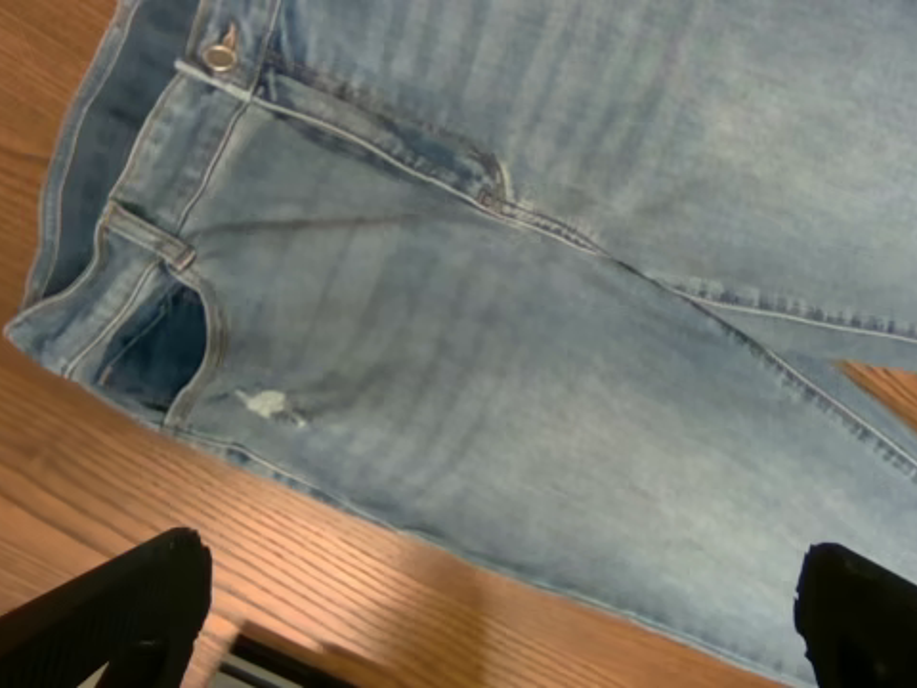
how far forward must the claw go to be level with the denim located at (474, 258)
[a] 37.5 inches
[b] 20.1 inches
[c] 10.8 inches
c

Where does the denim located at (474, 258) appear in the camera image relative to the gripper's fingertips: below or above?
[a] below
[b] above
b

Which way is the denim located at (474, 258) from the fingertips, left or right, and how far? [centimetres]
Left 1.9 centimetres

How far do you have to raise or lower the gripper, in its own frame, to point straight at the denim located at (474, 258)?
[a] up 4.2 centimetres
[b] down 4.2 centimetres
b

